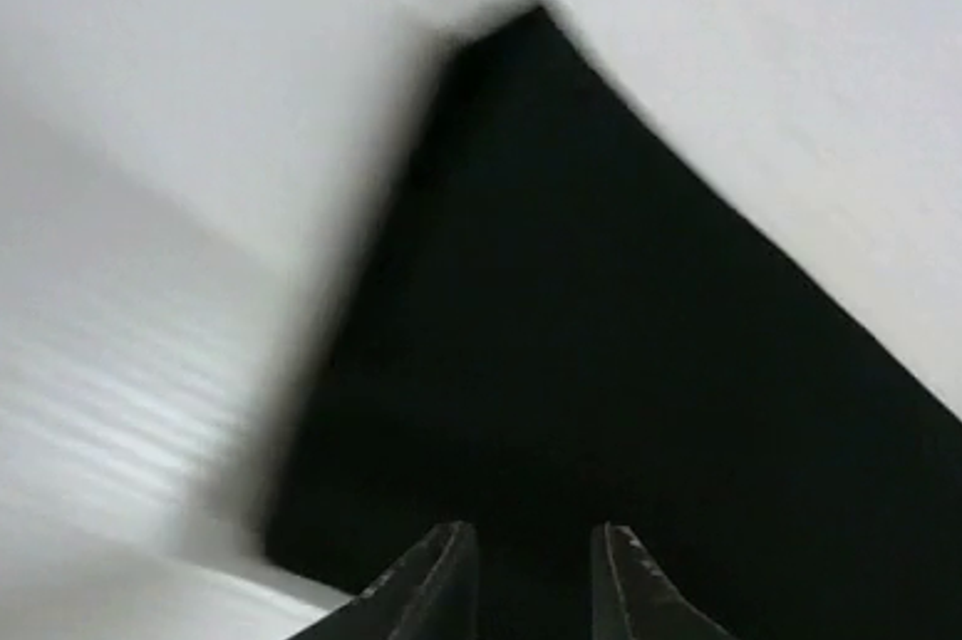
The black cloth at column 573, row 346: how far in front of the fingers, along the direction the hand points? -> 4.0 in along the approach axis.
